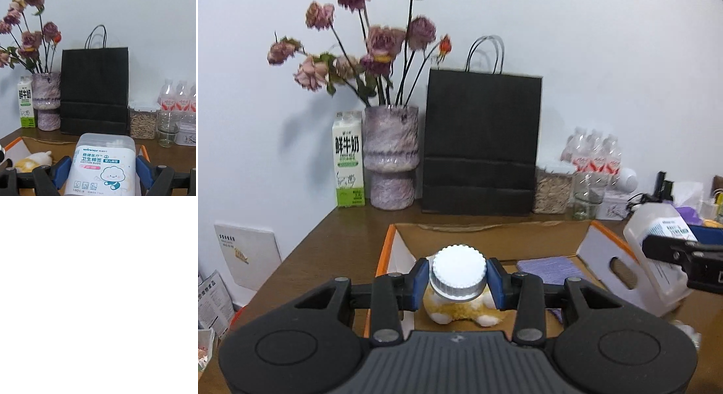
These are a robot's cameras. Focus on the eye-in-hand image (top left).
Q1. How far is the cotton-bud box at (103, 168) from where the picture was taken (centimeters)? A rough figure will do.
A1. The depth is 11 centimeters.

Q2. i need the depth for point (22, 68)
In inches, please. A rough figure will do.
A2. Roughly 30 inches from the viewpoint.

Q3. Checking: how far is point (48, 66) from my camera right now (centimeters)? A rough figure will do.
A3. Estimated at 63 centimeters.

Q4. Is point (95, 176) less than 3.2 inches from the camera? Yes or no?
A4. no

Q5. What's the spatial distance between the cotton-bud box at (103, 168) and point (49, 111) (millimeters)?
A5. About 554 millimeters, straight-line.

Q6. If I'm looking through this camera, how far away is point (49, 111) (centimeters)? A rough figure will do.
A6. It's roughly 63 centimeters from the lens.

